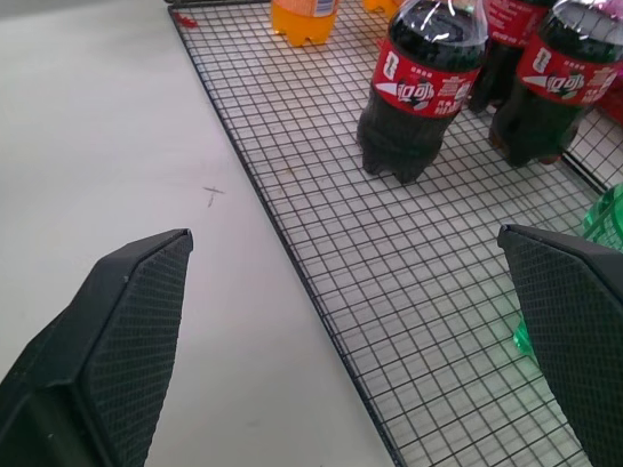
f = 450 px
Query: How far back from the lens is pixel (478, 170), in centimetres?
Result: Approx. 35.5 cm
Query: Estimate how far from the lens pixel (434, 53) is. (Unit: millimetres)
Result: Approx. 256 mm
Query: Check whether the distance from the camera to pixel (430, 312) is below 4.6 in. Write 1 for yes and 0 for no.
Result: 0
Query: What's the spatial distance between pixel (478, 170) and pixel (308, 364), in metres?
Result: Approx. 0.214 m
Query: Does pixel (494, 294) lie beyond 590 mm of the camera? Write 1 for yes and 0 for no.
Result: 0
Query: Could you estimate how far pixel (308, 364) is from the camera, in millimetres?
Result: Approx. 236 mm
